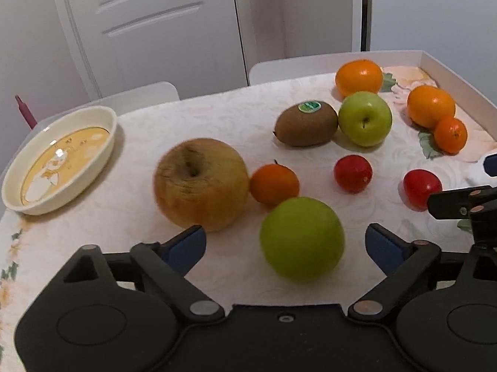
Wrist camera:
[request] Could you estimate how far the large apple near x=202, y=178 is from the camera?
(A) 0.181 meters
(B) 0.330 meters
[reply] (A)
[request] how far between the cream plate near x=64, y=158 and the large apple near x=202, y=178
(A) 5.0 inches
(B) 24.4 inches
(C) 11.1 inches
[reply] (C)
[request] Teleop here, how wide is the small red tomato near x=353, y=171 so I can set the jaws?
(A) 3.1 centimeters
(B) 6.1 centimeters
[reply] (A)
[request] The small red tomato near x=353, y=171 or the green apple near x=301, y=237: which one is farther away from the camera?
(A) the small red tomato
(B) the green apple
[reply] (A)
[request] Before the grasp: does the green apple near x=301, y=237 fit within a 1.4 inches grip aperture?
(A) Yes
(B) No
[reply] (B)
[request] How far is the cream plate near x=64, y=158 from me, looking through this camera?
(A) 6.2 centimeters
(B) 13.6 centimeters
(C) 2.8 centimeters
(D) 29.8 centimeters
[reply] (D)
